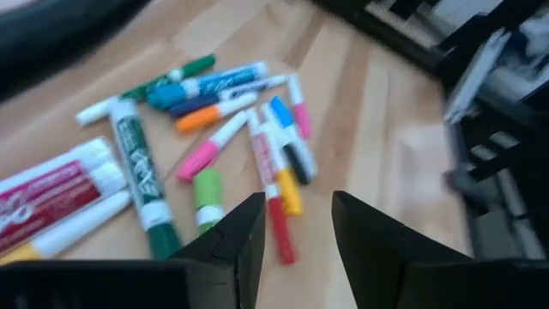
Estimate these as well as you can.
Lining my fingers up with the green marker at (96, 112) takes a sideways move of 13.4 centimeters to the left.
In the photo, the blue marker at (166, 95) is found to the left of the gripper.
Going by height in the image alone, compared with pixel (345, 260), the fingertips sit higher.
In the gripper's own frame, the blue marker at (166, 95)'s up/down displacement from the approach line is 2.7 centimeters up.
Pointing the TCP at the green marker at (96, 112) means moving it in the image up.
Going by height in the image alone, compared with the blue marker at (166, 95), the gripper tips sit lower.
